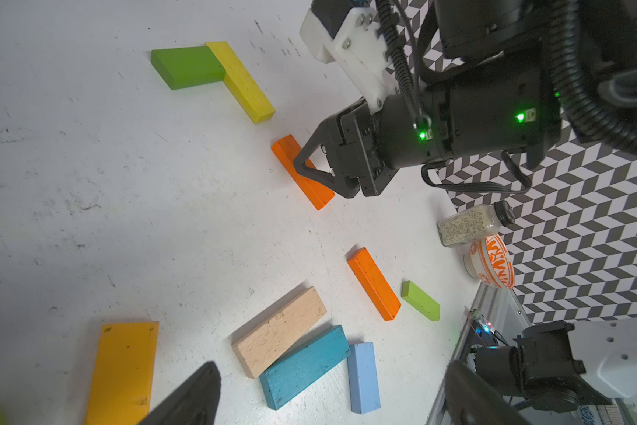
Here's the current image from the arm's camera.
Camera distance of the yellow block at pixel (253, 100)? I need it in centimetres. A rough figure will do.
Approximately 28 centimetres.
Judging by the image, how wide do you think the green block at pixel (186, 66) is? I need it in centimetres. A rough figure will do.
Approximately 4 centimetres.
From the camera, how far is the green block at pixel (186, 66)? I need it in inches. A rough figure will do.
Approximately 10 inches.
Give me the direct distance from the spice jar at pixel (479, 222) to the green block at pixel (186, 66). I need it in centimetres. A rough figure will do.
Approximately 46 centimetres.
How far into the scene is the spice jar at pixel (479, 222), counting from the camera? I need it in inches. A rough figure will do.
Approximately 17 inches.
